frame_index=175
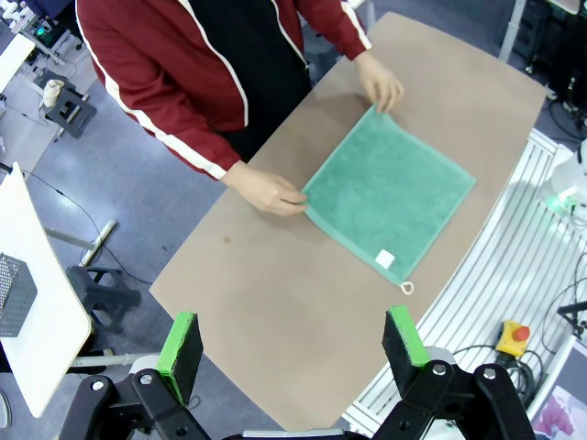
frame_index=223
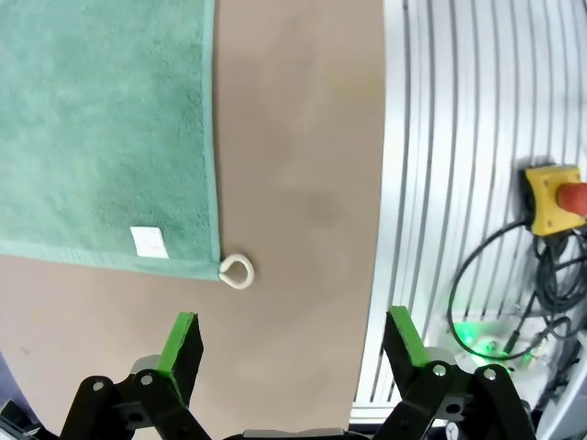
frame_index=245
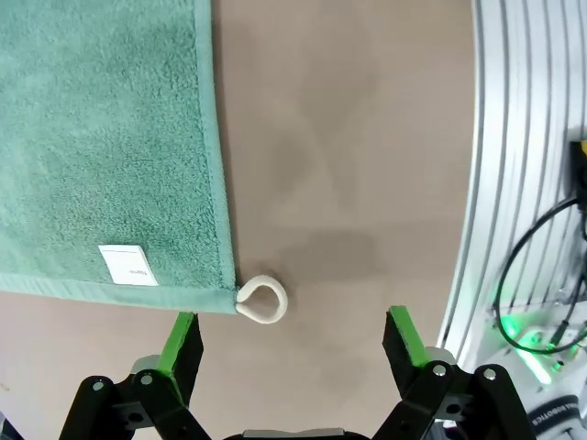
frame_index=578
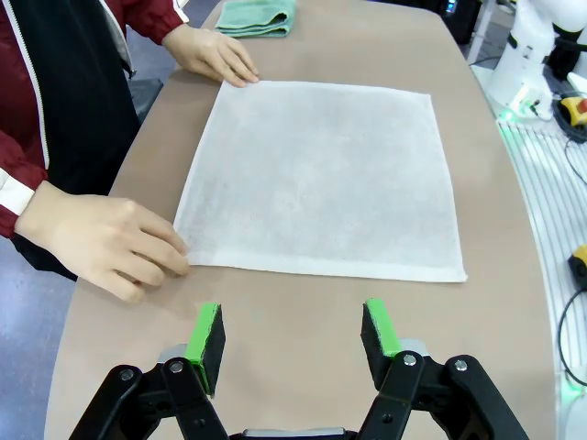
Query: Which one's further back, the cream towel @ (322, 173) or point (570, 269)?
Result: point (570, 269)
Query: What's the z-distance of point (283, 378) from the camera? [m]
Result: 0.30 m
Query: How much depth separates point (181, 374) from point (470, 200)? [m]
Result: 0.31 m
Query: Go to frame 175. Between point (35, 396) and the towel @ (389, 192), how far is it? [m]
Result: 1.43 m
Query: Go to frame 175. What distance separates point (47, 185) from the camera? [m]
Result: 2.51 m
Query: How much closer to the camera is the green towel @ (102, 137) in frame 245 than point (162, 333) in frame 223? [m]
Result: 0.16 m
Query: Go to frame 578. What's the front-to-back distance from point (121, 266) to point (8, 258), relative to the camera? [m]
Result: 1.05 m
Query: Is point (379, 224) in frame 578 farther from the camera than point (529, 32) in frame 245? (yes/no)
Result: yes
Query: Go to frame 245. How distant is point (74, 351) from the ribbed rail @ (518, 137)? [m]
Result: 0.47 m
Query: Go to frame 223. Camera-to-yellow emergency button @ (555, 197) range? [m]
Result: 0.30 m
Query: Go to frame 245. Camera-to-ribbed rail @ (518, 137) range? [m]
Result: 0.28 m
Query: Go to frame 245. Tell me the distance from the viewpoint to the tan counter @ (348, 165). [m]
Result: 0.16 m
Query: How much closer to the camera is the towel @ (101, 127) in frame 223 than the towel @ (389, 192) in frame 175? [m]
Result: 0.50 m
